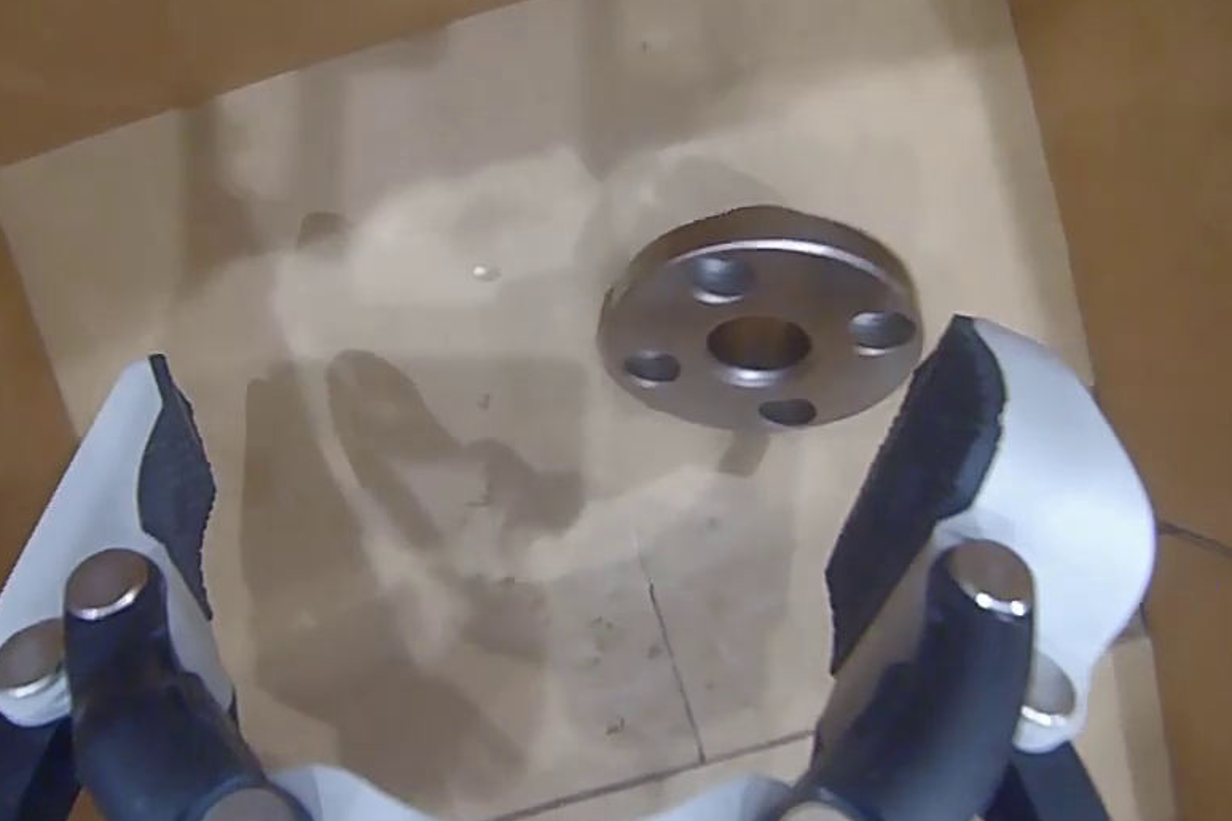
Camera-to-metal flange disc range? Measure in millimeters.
148 mm
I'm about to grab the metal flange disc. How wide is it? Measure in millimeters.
56 mm
